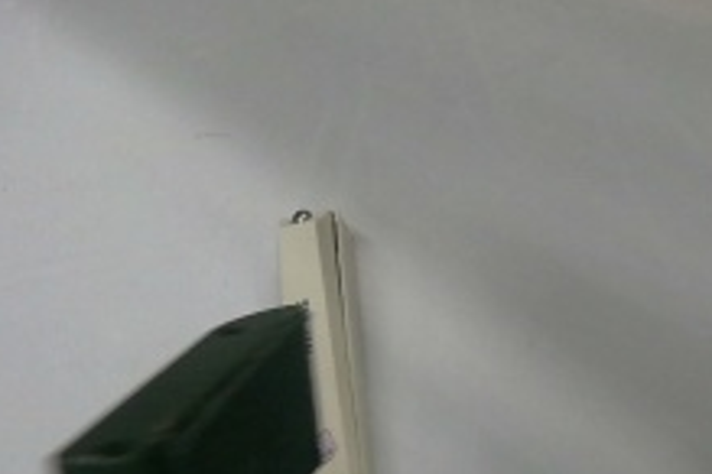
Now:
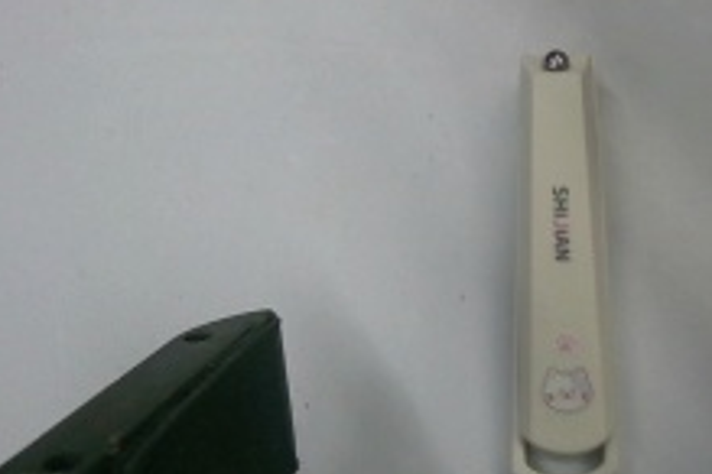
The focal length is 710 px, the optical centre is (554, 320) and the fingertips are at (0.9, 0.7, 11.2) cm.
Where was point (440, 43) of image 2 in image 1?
[232, 232]
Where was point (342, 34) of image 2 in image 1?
[158, 239]
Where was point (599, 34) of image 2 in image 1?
[355, 202]
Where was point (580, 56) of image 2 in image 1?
[320, 210]
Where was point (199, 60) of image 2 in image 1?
[46, 279]
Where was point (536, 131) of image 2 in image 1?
[284, 266]
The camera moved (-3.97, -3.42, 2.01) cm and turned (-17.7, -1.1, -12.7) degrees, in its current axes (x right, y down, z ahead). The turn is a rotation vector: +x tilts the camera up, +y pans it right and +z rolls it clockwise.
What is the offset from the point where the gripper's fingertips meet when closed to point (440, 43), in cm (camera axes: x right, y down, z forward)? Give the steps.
Same point in image 1: (232, 232)
Lens distortion: small
With the camera's turn undone = (232, 232) rotated by (17.7, 1.1, 12.7) degrees = (270, -82)
Disparity in x = 270 - 440 = -170 px
Pixels from centre = 270 - 554 = -284 px
Depth = (focal length · move right - pixels from centre · move ahead) / disparity = (710 · (-3.97) - (-284) · 2.01) / (-170) = (-2818.7 - (-570.84)) / (-170) = -2247.86 / (-170) = 13.2 cm
Right of the camera = (x - centre x) · depth / focal length = (440 - 554) · 13.2 / 710 = -2.1 cm
Down from the camera = (y - centre y) · depth / focal length = (43 - 320) · 13.2 / 710 = -5.1 cm
Offset = (right, down, depth) - fingertips = (-2.1, -5.1, 13.2) - (0.9, 0.7, 11.2) = (-3.0, -5.8, 2.0) cm
Is that point where the fingertips would close? no
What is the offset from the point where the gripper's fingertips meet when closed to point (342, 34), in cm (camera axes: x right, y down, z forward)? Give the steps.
Same point in image 1: (158, 239)
Lens distortion: small
With the camera's turn undone = (158, 239) rotated by (17.7, 1.1, 12.7) degrees = (189, -92)
Disparity in x = 189 - 342 = -153 px
Pixels from centre = 189 - 554 = -365 px
Depth = (focal length · move right - pixels from centre · move ahead) / disparity = (710 · (-3.97) - (-365) · 2.01) / (-153) = (-2818.7 - (-733.65)) / (-153) = -2085.05 / (-153) = 13.6 cm
Right of the camera = (x - centre x) · depth / focal length = (342 - 554) · 13.6 / 710 = -4.1 cm
Down from the camera = (y - centre y) · depth / focal length = (34 - 320) · 13.6 / 710 = -5.5 cm
Offset = (right, down, depth) - fingertips = (-4.1, -5.5, 13.6) - (0.9, 0.7, 11.2) = (-5.0, -6.2, 2.4) cm
Is that point where the fingertips would close? no
